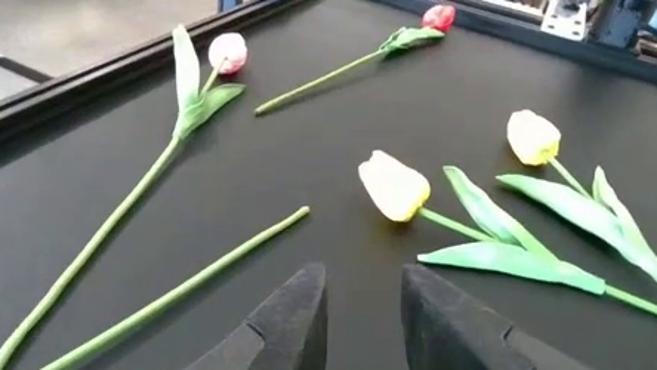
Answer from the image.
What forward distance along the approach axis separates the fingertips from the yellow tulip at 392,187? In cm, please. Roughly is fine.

17 cm.

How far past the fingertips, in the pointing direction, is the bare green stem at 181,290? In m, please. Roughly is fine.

0.11 m.

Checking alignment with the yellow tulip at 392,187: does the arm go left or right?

Right.

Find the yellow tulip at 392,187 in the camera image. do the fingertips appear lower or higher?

Lower.

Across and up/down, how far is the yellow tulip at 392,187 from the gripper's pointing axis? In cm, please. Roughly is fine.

Right 3 cm / down 3 cm.

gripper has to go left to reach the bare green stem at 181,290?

Yes.

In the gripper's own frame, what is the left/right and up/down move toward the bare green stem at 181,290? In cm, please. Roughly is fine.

Left 8 cm / down 6 cm.

